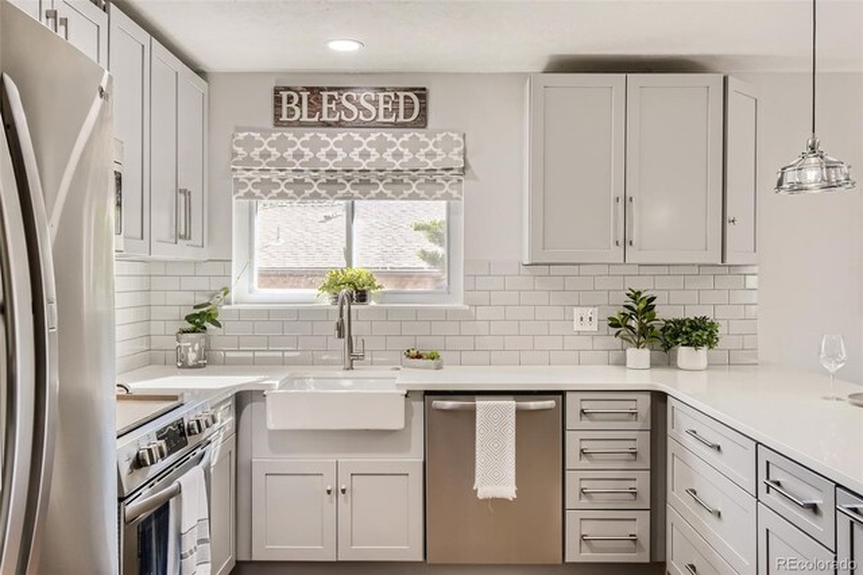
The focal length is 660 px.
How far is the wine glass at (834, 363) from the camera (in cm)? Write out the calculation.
Endpoints: (833, 334), (833, 400)
True size ≈ 22.8 cm
Size in the image = 400 − 334 = 66 px
Depth = focal length × true size ÷ size in the image = 660 × 22.8 ÷ 66 = 228.0 cm
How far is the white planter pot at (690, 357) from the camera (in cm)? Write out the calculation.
Endpoints: (676, 358), (707, 358)
True size ≈ 14.9 cm
Size in the image = 707 − 676 = 31 px
Depth = focal length × true size ÷ size in the image = 660 × 14.9 ÷ 31 = 317.2 cm
